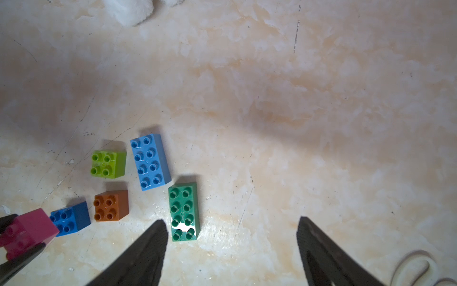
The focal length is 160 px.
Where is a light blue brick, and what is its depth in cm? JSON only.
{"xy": [150, 158], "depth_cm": 20.4}
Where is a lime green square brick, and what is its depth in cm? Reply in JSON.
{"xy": [108, 162], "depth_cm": 20.6}
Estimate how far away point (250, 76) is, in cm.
22.5
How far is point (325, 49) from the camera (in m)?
0.222
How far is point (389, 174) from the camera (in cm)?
21.7
